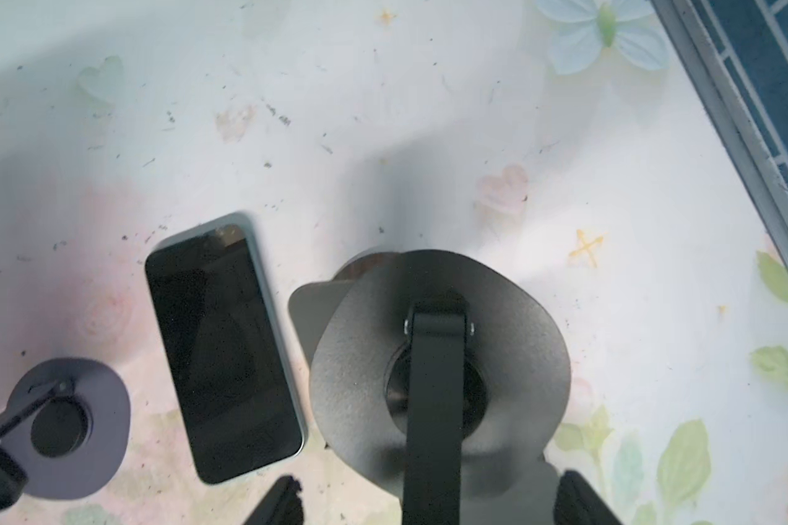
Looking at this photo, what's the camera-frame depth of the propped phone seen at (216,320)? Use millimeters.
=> Roughly 274 mm.
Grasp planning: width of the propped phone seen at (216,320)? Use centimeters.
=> Roughly 7.3 cm.
